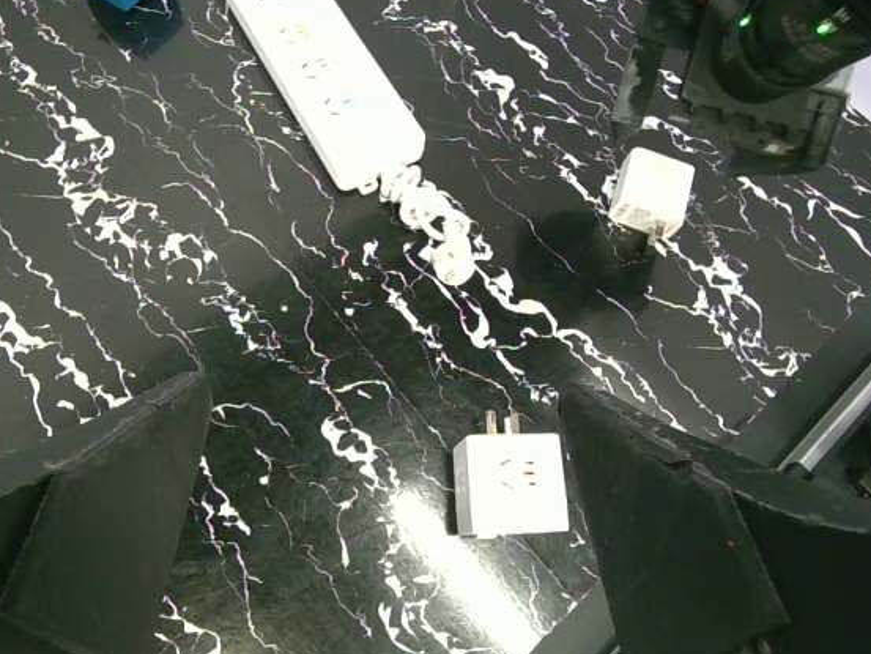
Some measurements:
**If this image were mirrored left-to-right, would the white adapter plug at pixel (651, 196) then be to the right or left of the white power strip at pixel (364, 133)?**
left

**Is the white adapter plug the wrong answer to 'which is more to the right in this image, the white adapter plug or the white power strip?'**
no

